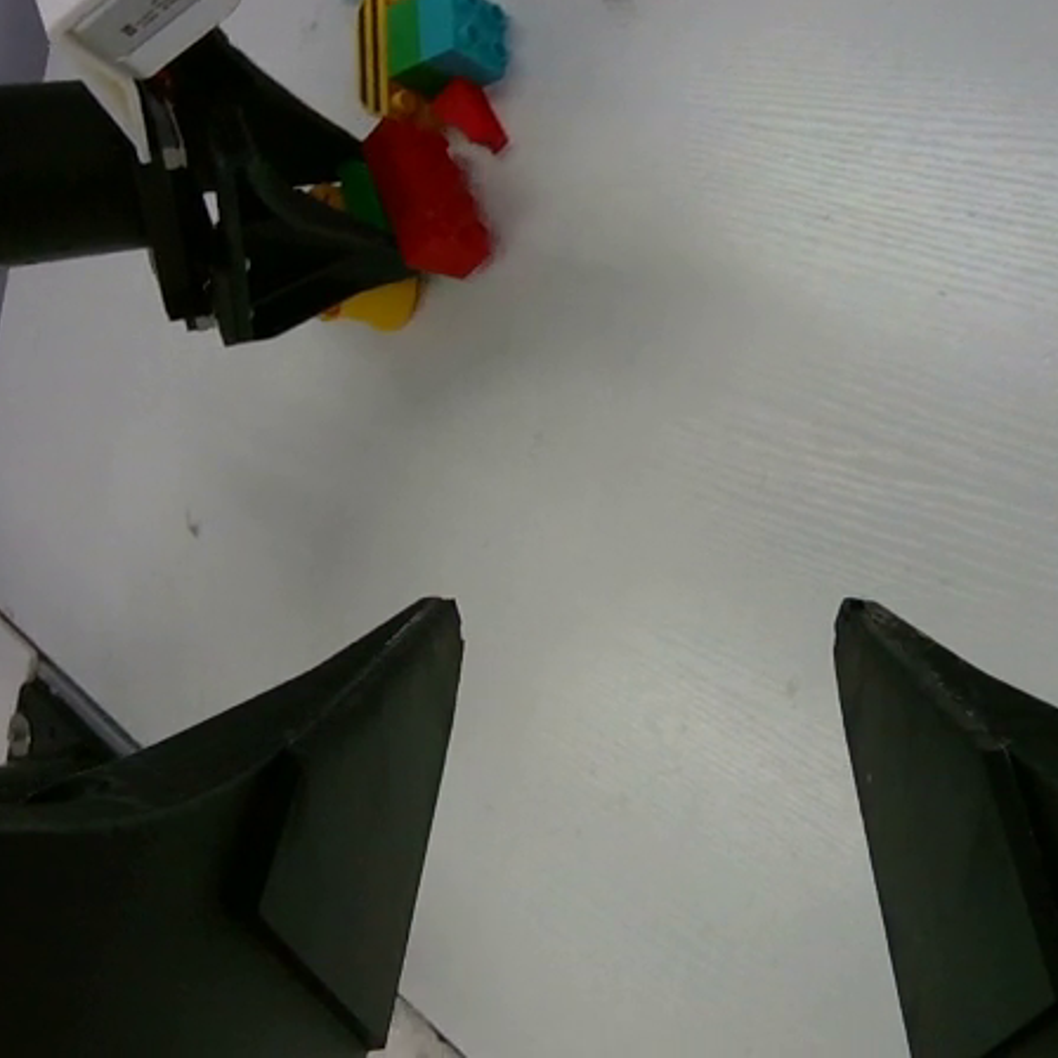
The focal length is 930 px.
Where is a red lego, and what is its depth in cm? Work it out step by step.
Location: (423, 185)
Endpoints: (395, 121), (459, 277)
Apparent size = sqrt((459 - 395)^2 + (277 - 121)^2) = 169 px
Physical size ≈ 6.9 cm
Depth = focal length * physical size / apparent size = 930 * 6.9 / 169 = 38.0 cm
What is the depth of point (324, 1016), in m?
0.09
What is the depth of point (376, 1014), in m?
0.11
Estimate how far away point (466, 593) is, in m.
0.40
